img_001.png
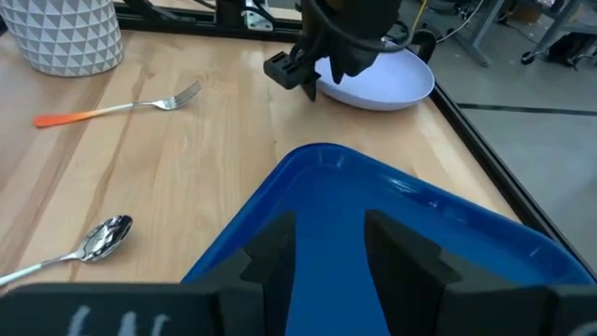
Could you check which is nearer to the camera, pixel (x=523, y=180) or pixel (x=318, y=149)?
pixel (x=318, y=149)
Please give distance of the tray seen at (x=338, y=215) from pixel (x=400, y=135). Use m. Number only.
0.191
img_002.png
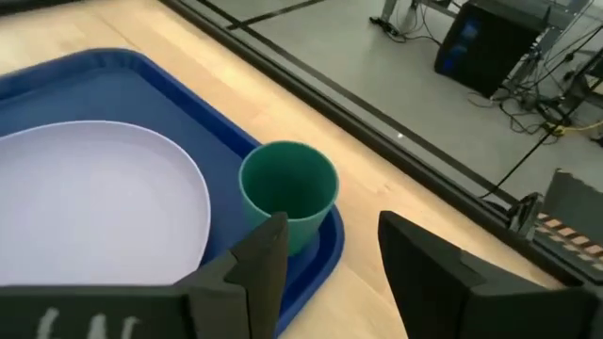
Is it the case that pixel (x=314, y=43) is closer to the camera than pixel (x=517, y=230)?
no
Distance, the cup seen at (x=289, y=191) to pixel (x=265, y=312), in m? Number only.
0.223
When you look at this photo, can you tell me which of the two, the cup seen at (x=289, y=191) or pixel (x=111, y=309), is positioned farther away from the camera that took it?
cup seen at (x=289, y=191)
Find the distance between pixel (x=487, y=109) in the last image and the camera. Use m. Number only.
2.046
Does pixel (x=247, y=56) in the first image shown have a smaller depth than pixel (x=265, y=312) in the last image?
no
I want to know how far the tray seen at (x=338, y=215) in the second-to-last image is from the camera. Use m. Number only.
0.334
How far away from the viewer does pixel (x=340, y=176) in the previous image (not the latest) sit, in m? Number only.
0.375
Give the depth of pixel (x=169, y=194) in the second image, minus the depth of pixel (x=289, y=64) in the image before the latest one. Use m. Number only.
-0.068
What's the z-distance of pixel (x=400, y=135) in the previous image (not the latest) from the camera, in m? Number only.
0.454
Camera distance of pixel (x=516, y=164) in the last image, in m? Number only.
1.658
